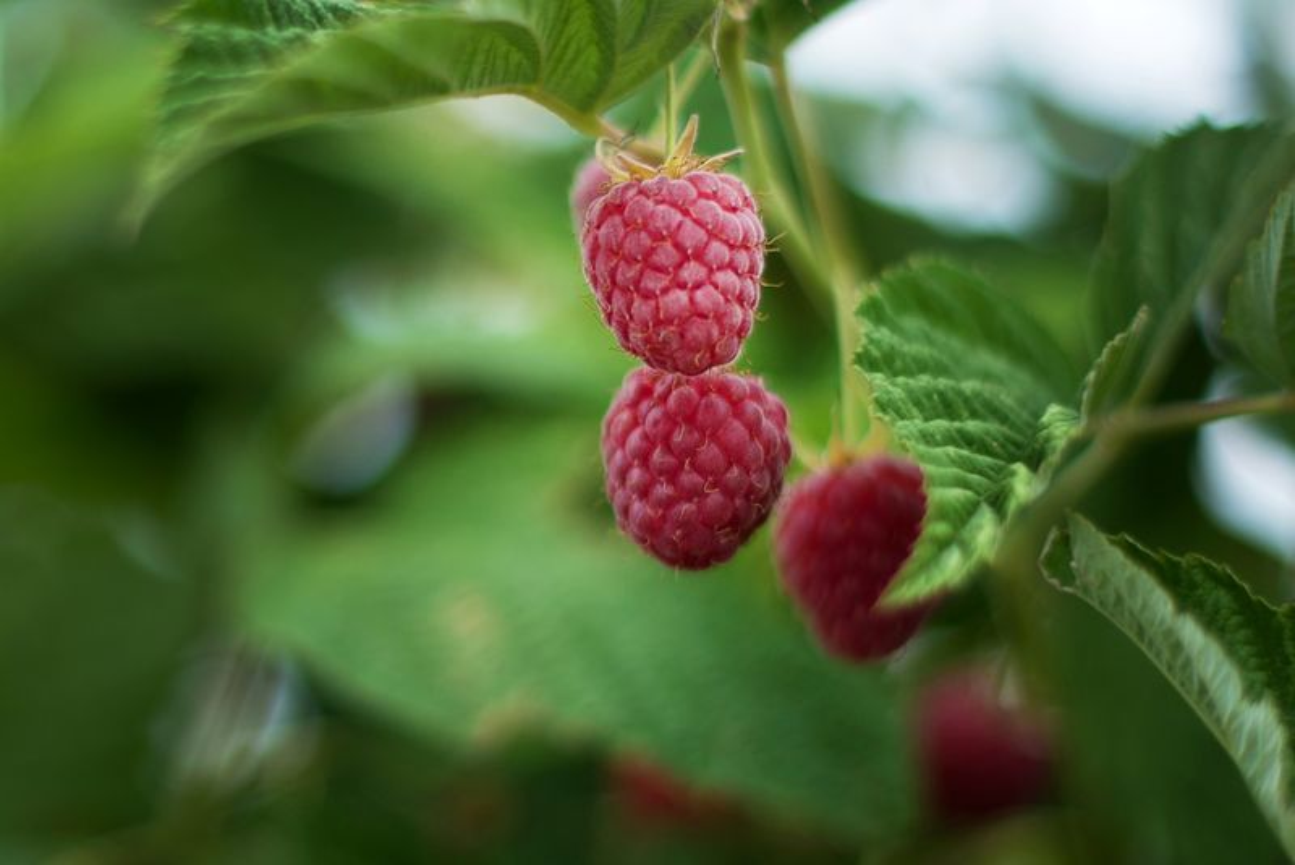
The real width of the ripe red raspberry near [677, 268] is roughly 2.0 cm.
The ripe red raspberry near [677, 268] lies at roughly 23.8 cm from the camera.
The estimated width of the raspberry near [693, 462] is 1.9 cm.
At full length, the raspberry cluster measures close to 5.6 cm.
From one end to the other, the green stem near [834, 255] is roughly 4.5 cm.
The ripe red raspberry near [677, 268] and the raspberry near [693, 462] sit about 2.0 cm from each other.
